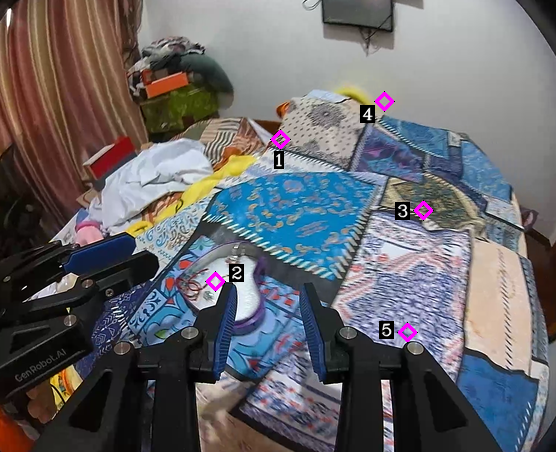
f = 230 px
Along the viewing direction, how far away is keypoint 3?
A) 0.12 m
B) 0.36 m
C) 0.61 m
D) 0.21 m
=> B)
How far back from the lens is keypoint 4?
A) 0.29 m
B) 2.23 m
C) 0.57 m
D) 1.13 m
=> D)
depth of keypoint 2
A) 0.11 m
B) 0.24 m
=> B)
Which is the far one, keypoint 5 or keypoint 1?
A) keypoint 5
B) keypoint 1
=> B)
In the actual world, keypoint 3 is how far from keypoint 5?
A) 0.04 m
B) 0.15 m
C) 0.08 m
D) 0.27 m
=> D)
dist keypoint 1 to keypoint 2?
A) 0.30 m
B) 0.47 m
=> B)
